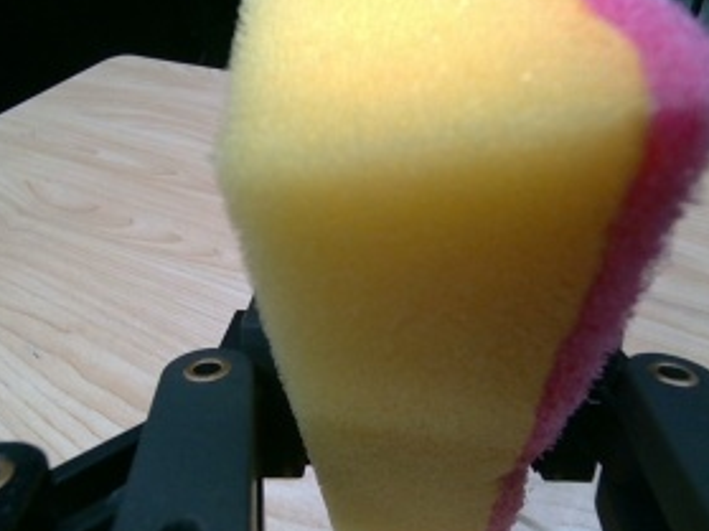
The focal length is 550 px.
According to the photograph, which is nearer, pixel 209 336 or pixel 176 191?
pixel 209 336

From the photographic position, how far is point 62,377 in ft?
1.014

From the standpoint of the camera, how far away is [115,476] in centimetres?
6.7

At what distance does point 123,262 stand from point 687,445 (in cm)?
37.5

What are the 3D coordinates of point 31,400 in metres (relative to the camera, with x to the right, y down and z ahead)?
(-0.175, 0.073, 0.300)

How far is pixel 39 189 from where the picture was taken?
466 millimetres

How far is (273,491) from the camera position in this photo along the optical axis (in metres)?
0.244

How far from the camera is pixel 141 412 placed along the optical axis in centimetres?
28.5

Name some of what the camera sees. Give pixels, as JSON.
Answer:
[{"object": "sponge", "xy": [445, 237]}]

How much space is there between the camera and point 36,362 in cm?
32.1

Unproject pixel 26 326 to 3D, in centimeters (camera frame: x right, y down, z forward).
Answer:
(-20.4, 3.8, 34.5)

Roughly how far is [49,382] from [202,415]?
291 millimetres

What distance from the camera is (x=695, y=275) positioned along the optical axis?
0.307 m

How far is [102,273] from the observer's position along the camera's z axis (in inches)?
14.72

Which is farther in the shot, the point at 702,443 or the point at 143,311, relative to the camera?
the point at 143,311

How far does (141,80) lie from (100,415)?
448 millimetres

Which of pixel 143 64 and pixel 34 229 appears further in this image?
pixel 143 64

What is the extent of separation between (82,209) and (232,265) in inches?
6.26
